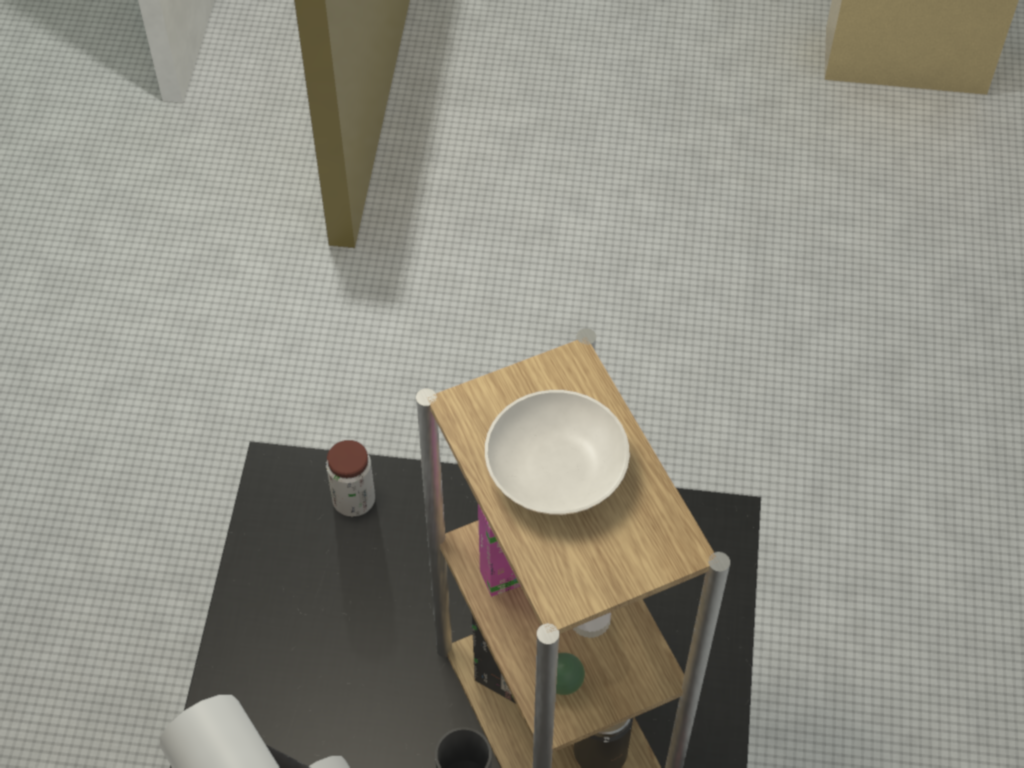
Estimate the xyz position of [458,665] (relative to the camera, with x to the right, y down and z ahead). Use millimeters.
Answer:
(-73, 385, 2355)

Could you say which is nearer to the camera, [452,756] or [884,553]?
[452,756]

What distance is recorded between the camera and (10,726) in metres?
3.114

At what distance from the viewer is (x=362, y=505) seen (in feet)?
8.111

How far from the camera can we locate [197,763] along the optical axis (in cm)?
175.6

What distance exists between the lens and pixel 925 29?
3.822 meters

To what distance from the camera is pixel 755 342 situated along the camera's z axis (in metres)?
3.585

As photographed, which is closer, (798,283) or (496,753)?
(496,753)

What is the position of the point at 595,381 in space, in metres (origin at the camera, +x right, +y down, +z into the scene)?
(0.090, -0.003, 1.857)

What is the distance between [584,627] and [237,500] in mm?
698

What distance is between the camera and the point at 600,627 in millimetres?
2023

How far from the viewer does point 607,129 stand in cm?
390.9

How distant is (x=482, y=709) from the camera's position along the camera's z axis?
2319 mm

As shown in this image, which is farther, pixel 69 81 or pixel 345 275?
pixel 69 81

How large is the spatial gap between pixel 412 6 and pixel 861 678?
6.386 feet

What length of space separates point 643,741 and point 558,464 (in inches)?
25.54

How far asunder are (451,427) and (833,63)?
7.861ft

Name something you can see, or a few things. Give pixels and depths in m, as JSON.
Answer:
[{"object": "jar", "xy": [350, 478], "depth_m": 2.405}, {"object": "ball", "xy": [569, 674], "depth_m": 1.958}]
